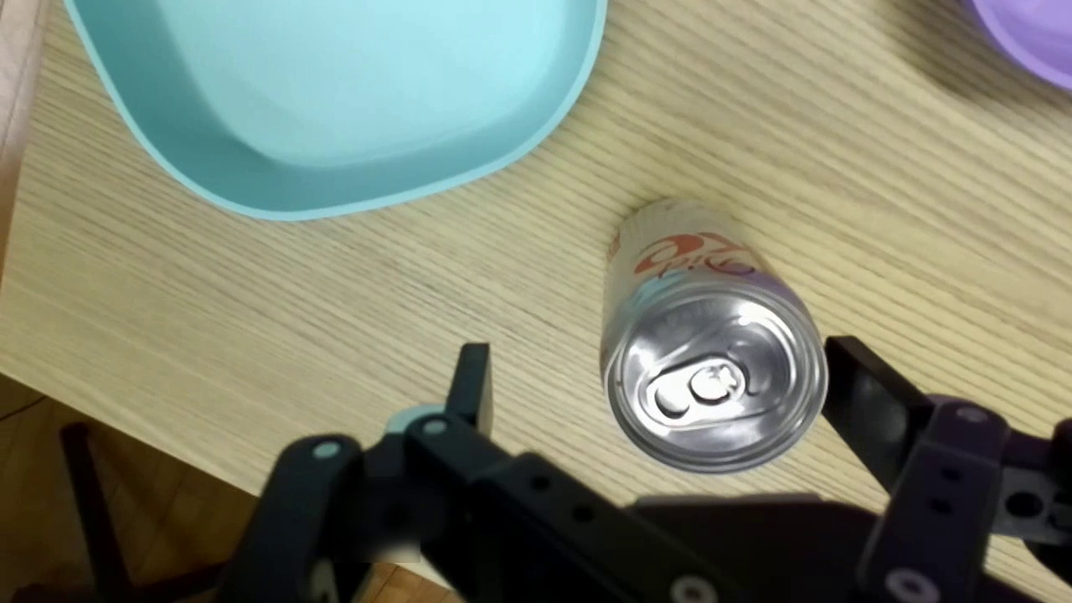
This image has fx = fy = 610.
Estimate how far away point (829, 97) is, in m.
0.23
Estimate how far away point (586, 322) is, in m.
0.27
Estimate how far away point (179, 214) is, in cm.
26.9
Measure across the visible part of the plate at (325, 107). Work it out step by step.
Physical size ~ 16.1 cm
Edges: (119, 110), (568, 110)
Size in pixels = 568 - 119 = 449 px
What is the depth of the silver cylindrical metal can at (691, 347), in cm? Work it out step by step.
Physical size ~ 5.0 cm
Edges: (614, 414), (775, 276)
Size in pixels = sqrt((775 - 614)**2 + (414 - 276)**2) = 212 px
Distance from the camera = focal length * physical size / size in pixels = 610 * 5.0 / 212 = 14.4 cm
